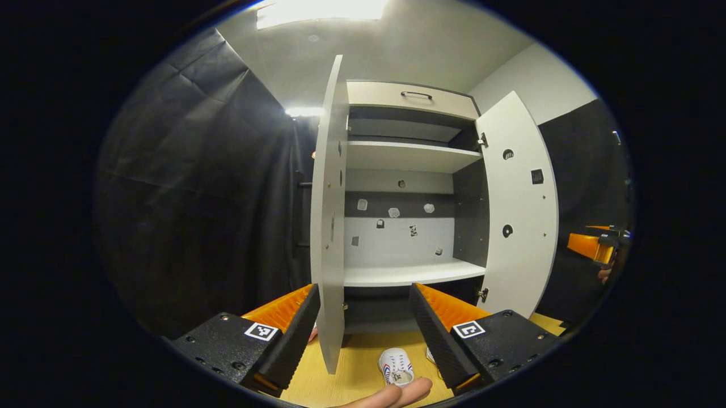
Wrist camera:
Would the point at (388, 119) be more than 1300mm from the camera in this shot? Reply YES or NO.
NO
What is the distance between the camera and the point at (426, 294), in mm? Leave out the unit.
124
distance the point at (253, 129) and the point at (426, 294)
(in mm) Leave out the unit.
896
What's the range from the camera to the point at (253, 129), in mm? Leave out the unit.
651
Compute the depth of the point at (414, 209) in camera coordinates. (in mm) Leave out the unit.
704
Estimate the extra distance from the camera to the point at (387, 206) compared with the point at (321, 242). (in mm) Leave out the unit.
496
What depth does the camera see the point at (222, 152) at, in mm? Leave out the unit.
470
